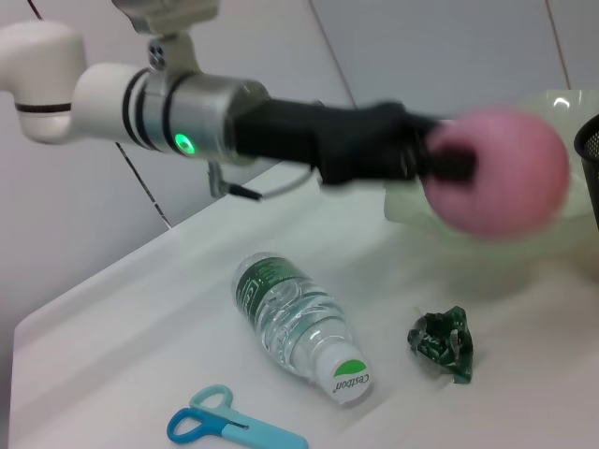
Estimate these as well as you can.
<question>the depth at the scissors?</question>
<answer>38.7 cm from the camera.</answer>
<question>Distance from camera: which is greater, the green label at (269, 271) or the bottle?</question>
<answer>That would be the green label.</answer>
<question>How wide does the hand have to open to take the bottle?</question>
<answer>Just about 5.7 cm.</answer>
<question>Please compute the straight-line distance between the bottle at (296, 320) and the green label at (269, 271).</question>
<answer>It comes to 7.1 cm.</answer>
